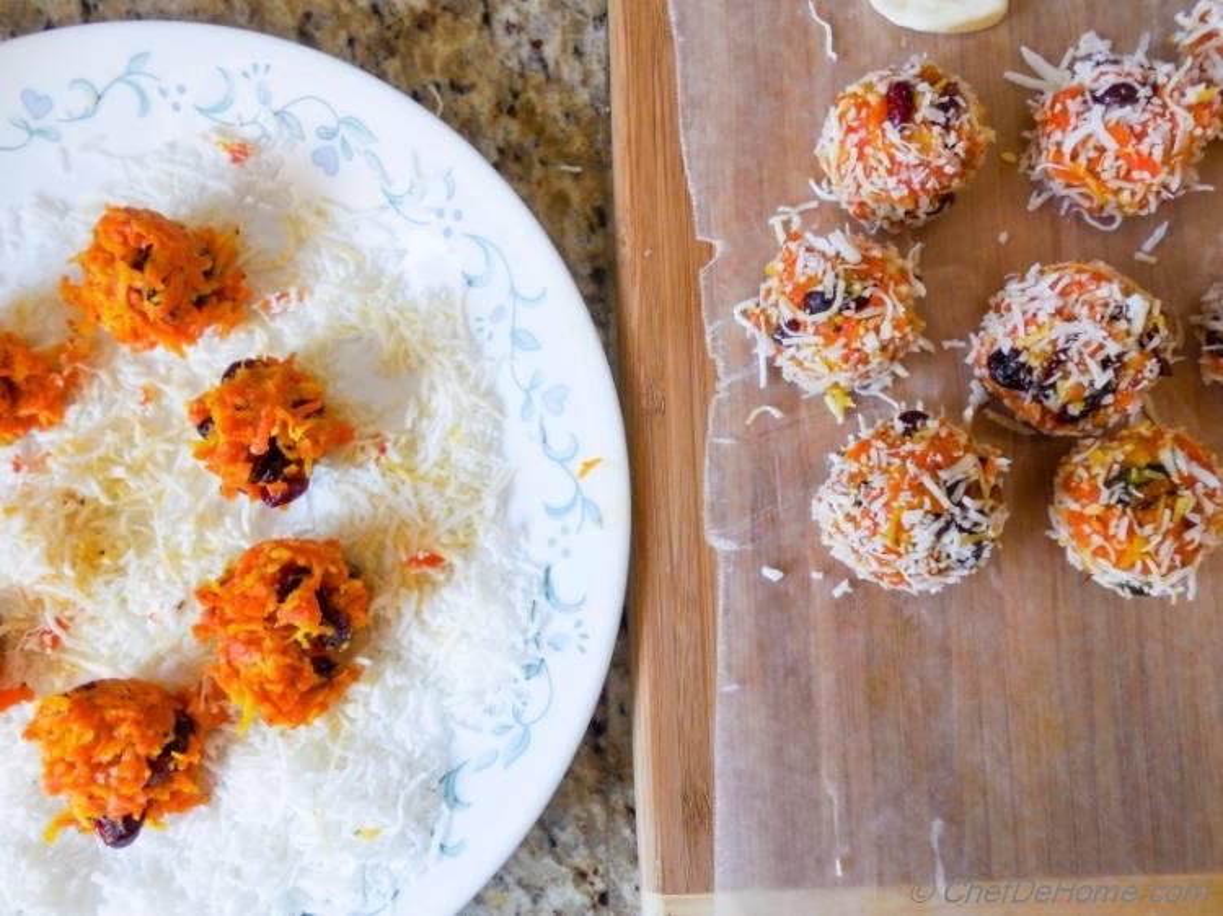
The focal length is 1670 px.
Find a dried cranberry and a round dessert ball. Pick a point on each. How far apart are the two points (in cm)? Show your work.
Dried cranberry: pixel (172, 748), depth ≈ 35.8 cm
Round dessert ball: pixel (1070, 347), depth ≈ 34.4 cm
Offset in the image plane ≈ 20.7 cm
Depth offset = 35.8 - 34.4 = 1.4 cm
Distance = √(offset in the image plane² + depth offset²) = √(20.7² + 1.4²) = 20.7 cm
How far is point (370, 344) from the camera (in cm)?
37.2
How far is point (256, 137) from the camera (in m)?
0.372
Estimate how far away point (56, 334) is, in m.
0.374
